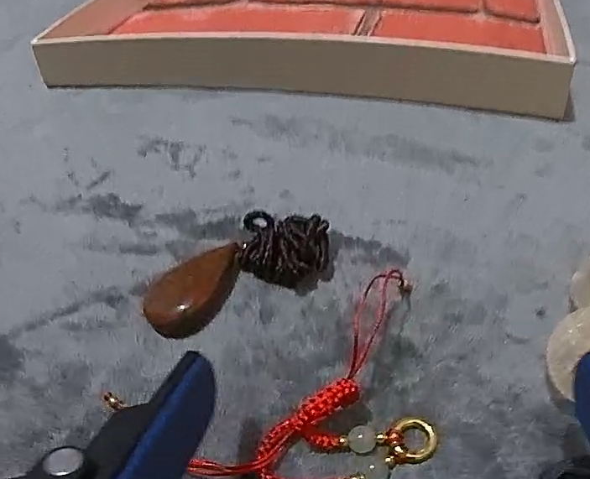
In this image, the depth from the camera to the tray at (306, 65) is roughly 25.3 cm.
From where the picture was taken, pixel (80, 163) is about 24.8 cm away.
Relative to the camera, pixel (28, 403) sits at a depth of 15.4 cm.
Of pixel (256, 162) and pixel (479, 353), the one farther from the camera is pixel (256, 162).
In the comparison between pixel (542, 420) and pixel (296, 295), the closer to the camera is pixel (542, 420).
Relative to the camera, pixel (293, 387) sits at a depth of 15.2 cm.
